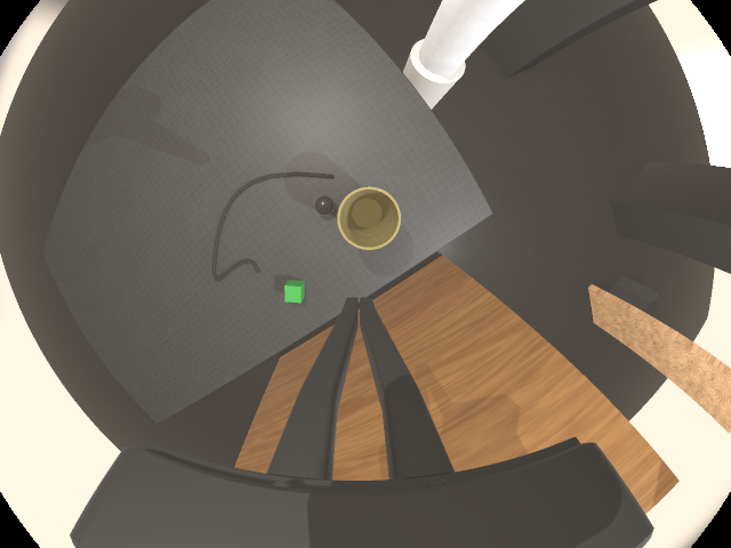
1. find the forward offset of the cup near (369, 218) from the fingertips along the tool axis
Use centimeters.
24.5 centimeters.
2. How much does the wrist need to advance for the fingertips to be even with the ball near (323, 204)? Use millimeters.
219 millimeters.
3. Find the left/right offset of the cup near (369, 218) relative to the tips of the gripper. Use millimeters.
Right: 16 millimeters.
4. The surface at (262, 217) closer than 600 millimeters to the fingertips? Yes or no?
Yes.
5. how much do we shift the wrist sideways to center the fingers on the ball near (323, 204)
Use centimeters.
Left: 4.9 centimeters.
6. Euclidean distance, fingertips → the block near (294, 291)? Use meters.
0.255 meters.
